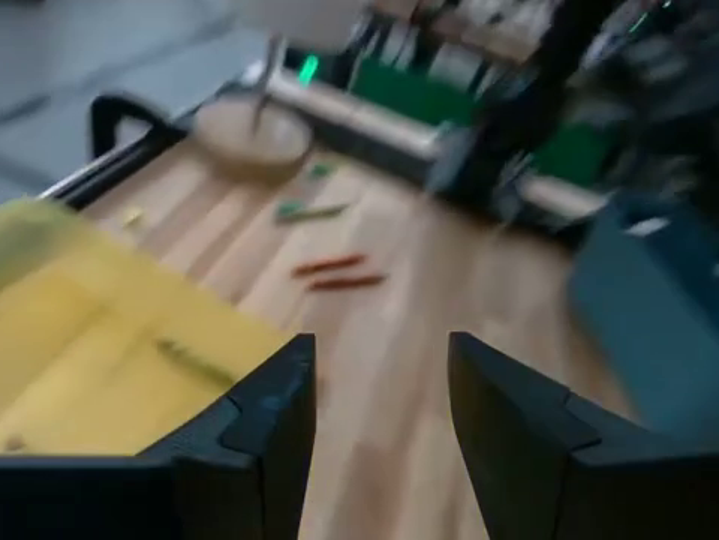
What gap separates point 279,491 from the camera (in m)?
0.069

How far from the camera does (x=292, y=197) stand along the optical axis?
0.567 m

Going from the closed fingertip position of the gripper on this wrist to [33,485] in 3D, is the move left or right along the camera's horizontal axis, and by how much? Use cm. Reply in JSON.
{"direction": "left", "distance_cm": 3.0}

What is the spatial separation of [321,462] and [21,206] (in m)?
0.293

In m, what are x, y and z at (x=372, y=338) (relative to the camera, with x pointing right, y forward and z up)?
(0.011, 0.443, -0.062)

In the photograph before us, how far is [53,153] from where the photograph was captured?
182.7cm

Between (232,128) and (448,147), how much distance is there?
1.042 feet

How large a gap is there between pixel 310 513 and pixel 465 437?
25.6 centimetres

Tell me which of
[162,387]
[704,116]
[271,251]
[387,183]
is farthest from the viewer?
[387,183]

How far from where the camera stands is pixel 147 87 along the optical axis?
2399mm

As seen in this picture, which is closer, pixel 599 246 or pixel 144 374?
pixel 144 374

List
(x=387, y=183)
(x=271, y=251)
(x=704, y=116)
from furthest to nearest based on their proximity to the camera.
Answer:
(x=387, y=183)
(x=271, y=251)
(x=704, y=116)

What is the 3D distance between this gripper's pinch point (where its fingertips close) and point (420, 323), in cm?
37.0

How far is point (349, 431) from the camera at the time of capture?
36.4 cm

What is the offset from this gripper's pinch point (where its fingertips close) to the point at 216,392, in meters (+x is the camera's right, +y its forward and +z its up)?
(-0.112, 0.244, -0.070)

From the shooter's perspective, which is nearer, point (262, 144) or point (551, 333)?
point (551, 333)

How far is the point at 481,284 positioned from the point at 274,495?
0.508m

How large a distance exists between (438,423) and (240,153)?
358 mm

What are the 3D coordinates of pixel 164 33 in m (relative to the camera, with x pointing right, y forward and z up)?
(-1.199, 2.915, 1.444)

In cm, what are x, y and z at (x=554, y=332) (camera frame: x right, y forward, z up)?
(20.9, 52.6, -6.7)

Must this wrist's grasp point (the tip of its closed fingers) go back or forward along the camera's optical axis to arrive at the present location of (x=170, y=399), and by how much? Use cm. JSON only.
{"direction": "forward", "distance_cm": 22.8}

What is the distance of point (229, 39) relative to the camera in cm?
312.9

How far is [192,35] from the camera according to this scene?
3.007 meters

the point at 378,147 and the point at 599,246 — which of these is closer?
the point at 599,246

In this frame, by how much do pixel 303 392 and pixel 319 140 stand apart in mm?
630

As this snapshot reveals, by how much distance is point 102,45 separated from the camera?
102.38 inches

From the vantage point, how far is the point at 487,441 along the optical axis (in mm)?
84
